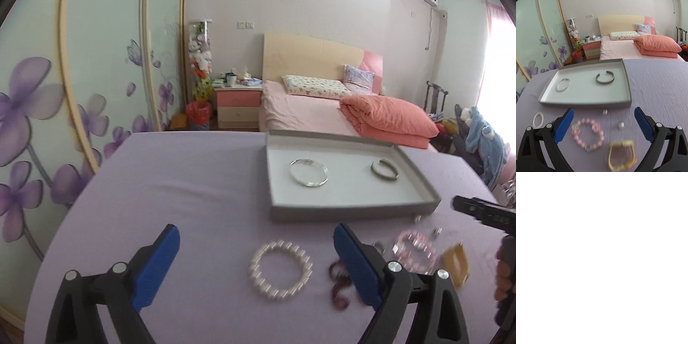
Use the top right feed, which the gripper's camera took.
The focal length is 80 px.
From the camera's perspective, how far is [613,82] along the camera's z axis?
275 mm

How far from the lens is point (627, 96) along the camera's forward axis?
227 mm

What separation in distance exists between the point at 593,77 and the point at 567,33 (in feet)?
7.080

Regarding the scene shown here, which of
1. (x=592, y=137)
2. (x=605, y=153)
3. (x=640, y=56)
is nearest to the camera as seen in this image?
(x=605, y=153)

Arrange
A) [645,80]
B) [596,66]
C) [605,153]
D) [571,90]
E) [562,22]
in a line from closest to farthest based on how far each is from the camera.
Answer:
[605,153], [645,80], [571,90], [596,66], [562,22]

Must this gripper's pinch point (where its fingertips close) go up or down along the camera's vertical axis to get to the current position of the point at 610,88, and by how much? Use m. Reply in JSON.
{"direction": "up", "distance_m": 0.029}

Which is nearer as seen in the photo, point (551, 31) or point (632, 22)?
point (551, 31)

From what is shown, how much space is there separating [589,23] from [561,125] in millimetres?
2230

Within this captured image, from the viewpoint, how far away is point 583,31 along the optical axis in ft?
5.756

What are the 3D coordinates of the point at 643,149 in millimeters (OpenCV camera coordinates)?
(91, 142, 121)

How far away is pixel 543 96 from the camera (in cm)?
27.0

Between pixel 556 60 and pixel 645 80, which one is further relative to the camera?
pixel 556 60

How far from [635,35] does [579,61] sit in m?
1.427

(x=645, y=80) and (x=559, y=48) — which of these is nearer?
(x=645, y=80)

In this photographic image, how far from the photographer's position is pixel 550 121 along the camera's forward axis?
209 mm

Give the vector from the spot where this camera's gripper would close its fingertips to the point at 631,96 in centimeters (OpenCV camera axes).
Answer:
(6.5, -1.0, 5.7)

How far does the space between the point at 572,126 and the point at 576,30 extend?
2120 millimetres

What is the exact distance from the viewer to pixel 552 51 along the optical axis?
1279 millimetres

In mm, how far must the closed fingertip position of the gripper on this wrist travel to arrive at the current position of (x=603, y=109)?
88

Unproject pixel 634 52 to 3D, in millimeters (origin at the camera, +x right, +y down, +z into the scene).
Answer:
(469, -484, 1035)

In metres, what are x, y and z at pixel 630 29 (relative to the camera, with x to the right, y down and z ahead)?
(0.699, -1.400, 1.590)

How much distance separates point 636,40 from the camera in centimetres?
114.3

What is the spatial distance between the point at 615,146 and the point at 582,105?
0.431 ft

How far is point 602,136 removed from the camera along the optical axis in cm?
16.4

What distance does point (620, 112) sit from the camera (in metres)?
0.200

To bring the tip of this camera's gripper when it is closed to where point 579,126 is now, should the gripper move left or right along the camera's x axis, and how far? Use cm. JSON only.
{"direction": "left", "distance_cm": 6.5}

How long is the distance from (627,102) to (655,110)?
3.45 inches
